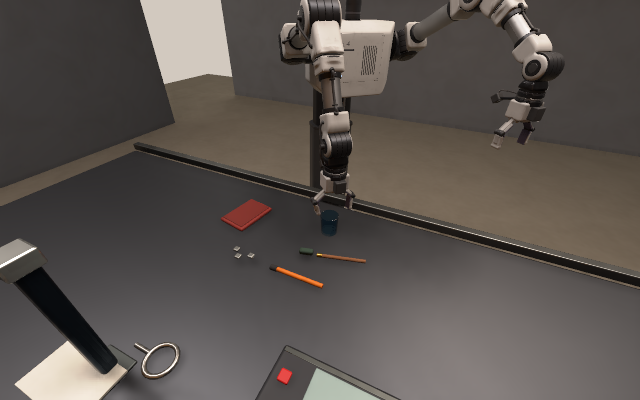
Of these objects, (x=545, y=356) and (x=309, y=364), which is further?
(x=545, y=356)

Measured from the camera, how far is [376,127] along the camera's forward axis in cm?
404.8

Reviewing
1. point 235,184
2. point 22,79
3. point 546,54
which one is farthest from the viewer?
point 22,79

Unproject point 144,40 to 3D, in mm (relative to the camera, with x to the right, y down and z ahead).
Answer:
(-2148, -1953, 3371)

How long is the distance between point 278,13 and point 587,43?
3.988m

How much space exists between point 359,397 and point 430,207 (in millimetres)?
2179

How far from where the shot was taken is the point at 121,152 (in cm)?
320.7

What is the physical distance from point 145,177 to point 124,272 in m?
0.520

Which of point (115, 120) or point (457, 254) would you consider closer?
point (457, 254)

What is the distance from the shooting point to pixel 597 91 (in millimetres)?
3239

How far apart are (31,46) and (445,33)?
4424mm

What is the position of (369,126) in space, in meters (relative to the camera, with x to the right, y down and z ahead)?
(0.733, -1.088, 4.077)

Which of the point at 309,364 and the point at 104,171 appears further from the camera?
the point at 104,171

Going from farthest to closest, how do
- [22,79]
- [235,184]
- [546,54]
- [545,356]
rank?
[22,79], [235,184], [546,54], [545,356]

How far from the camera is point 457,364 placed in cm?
54.3

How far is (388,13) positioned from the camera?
3.687 m

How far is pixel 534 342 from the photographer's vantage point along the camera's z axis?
1.912ft

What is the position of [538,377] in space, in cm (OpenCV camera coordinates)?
(41.8, 34.0, 52.7)

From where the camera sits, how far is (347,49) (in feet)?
3.419

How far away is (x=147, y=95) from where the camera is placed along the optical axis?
140.71 inches

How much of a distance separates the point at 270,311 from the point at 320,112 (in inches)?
39.74

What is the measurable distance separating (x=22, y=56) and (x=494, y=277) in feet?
12.684

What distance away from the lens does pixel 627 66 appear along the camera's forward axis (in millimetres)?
3036
